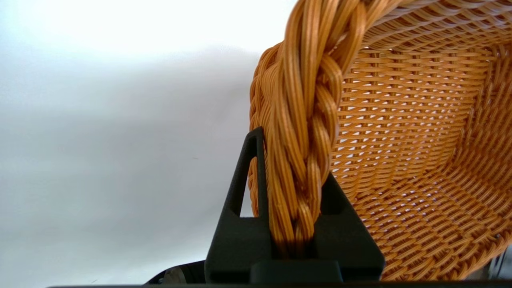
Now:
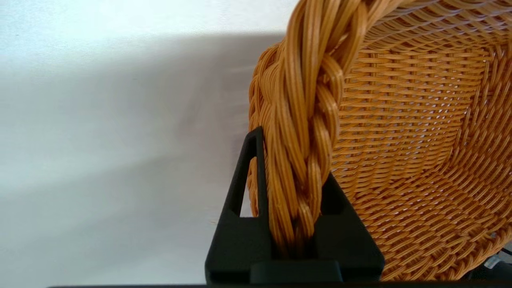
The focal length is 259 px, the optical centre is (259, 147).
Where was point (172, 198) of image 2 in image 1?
[172, 123]
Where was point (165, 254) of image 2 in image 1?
[156, 161]
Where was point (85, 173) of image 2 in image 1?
[131, 86]
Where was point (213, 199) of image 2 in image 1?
[195, 134]
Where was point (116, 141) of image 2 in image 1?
[153, 74]
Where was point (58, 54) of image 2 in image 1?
[142, 19]
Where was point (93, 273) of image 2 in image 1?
[110, 154]
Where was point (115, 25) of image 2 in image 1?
[172, 16]
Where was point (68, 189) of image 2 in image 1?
[118, 92]
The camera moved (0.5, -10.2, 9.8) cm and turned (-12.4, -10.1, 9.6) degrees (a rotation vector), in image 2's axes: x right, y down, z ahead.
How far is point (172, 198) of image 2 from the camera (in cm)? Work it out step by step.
Match in image 1: (172, 123)
Lens distortion: small
Without the rotation = (172, 123) rotated by (12.4, 10.1, -9.6) degrees = (211, 78)
Shift in y = 78 - 198 = -120 px
Pixels from centre = 78 - 147 = -69 px
Depth = (focal length · move down - pixels from centre · move ahead) / shift = (259 · (-10.2) - (-69) · 9.8) / (-120) = (-2641.8 - (-676.2)) / (-120) = -1965.6 / (-120) = 16.4 cm
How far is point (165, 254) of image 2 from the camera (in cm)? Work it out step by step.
Match in image 1: (156, 161)
Lens distortion: small
Without the rotation = (156, 161) rotated by (12.4, 10.1, -9.6) degrees = (204, 118)
Shift in y = 118 - 254 = -136 px
Pixels from centre = 118 - 147 = -29 px
Depth = (focal length · move down - pixels from centre · move ahead) / shift = (259 · (-10.2) - (-29) · 9.8) / (-136) = (-2641.8 - (-284.2)) / (-136) = -2357.6 / (-136) = 17.3 cm
